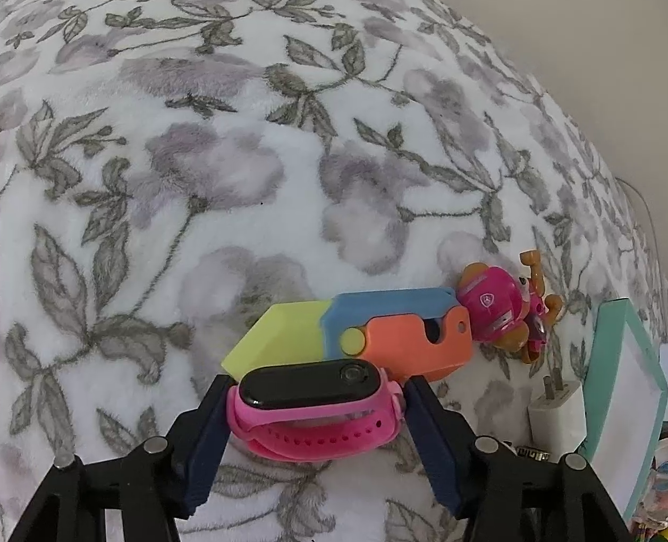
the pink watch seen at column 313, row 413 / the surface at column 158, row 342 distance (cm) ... 7.2
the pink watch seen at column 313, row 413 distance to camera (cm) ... 9.1
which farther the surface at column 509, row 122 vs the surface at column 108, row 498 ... surface at column 509, row 122
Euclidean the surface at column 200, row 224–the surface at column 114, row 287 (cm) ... 4.7
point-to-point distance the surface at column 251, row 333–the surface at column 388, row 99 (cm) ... 15.8
